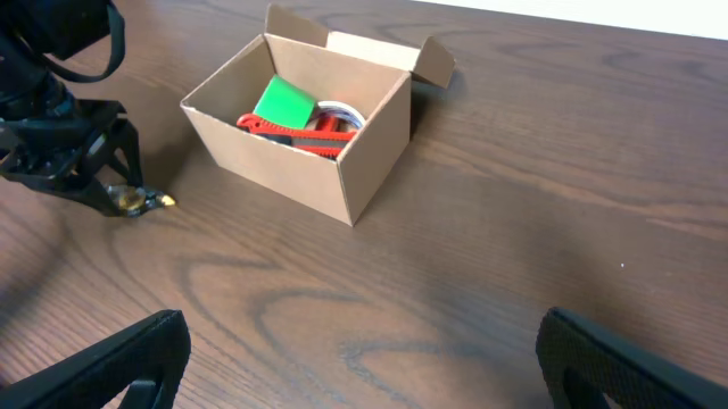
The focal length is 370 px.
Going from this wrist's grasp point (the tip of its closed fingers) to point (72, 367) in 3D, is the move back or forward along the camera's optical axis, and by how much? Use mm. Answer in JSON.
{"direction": "back", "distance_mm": 32}

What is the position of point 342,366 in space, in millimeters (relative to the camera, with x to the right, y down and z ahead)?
(-14, 134, 301)

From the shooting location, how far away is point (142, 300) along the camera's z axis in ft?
1.161

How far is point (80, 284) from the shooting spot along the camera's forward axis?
1.217 feet

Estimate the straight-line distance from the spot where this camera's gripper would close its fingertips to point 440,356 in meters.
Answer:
0.232

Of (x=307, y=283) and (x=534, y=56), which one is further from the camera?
(x=534, y=56)

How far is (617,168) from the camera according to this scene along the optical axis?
1.277 ft

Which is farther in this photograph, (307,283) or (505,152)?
(505,152)

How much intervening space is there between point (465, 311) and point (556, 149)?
0.730ft

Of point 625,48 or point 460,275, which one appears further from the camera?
point 625,48

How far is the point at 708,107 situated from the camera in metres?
0.427

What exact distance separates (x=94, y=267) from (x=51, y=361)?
92 millimetres

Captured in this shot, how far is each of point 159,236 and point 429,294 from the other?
0.950ft

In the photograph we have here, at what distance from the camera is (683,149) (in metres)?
0.396

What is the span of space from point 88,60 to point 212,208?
17.68 inches

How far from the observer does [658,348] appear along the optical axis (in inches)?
11.24

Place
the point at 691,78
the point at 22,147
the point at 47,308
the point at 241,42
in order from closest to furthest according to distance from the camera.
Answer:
the point at 22,147 < the point at 47,308 < the point at 691,78 < the point at 241,42

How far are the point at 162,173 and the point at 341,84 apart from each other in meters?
0.246

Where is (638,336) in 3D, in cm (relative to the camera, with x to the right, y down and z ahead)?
(22.2, 10.7, 29.2)

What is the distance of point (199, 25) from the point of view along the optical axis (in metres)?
0.663

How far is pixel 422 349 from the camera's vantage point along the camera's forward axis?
303 millimetres

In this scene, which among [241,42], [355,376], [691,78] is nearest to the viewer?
[355,376]

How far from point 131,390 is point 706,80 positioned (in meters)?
0.636

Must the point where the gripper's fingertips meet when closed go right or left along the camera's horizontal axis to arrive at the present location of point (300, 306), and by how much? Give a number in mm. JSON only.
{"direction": "left", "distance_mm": 54}

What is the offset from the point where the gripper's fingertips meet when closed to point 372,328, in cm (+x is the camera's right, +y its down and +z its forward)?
(1.0, 7.4, 22.2)

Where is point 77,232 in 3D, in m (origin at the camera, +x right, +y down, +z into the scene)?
(-0.318, 0.033, 0.411)

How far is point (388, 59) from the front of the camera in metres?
0.499
